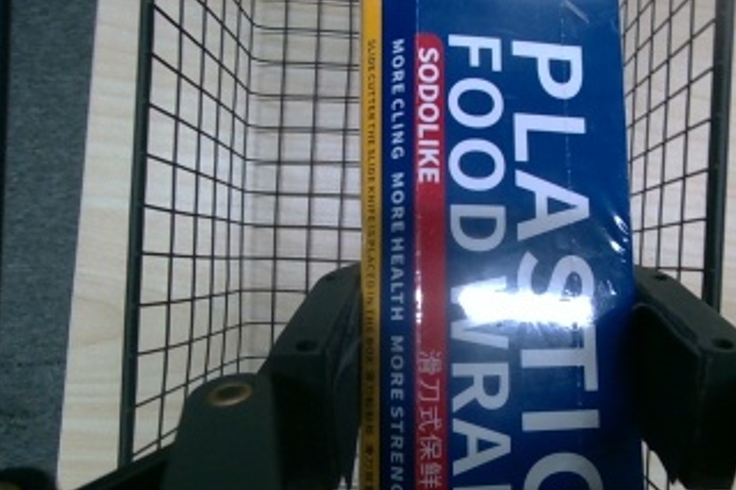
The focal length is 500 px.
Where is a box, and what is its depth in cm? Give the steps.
Pixel: (500, 445)
Edge pixels: (364, 269), (631, 269)
Size in pixels = 631 − 364 = 267 px
Real size ≈ 4.6 cm
Depth = focal length × real size / size in pixels = 500 × 4.6 / 267 = 8.6 cm
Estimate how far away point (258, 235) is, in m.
0.200
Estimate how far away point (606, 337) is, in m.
0.084
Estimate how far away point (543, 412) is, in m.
0.082
